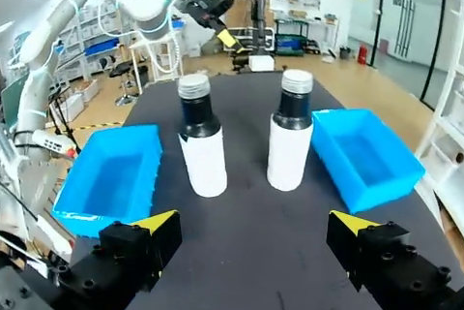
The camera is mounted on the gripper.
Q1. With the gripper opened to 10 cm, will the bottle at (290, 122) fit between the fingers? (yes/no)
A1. Yes

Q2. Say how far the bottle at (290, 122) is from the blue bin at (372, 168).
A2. 25.0 cm

